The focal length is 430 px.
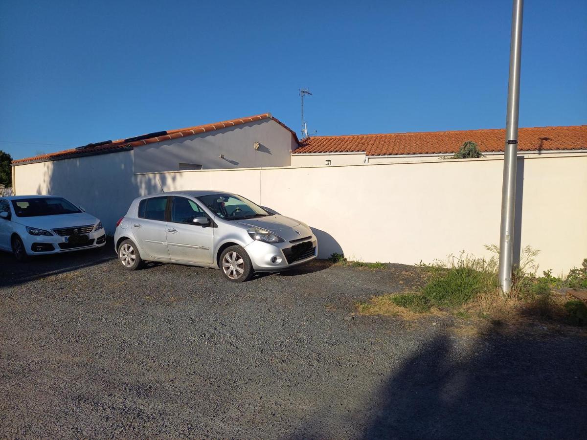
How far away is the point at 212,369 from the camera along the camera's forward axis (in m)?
4.04

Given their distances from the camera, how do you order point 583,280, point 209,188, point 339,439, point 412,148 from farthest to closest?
1. point 412,148
2. point 209,188
3. point 583,280
4. point 339,439

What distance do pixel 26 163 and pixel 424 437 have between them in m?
20.3

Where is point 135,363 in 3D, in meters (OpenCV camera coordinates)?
(-1.54, 1.40, 4.20)

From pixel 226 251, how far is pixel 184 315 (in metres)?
1.77

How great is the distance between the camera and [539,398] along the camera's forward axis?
334 centimetres

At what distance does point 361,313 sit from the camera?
18.2 ft

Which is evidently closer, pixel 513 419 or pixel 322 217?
pixel 513 419

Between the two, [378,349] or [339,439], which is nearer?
[339,439]

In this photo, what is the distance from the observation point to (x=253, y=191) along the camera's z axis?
392 inches

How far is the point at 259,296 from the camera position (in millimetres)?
6445

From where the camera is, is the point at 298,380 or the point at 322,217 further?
the point at 322,217

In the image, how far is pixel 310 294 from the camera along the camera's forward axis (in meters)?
6.52

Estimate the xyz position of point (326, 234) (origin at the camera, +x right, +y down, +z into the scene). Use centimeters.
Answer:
(70, 30, 910)

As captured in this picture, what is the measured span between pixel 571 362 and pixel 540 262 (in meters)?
3.53

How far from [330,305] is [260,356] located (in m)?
1.82

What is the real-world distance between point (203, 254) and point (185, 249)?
0.43m

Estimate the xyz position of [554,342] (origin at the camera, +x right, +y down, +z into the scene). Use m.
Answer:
(2.69, 1.26, 4.44)

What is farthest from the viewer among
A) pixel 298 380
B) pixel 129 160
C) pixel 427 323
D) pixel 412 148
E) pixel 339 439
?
pixel 412 148

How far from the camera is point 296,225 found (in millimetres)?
7871

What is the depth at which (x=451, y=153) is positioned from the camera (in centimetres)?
1625

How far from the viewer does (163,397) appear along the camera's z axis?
11.6 ft

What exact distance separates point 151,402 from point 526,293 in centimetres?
488
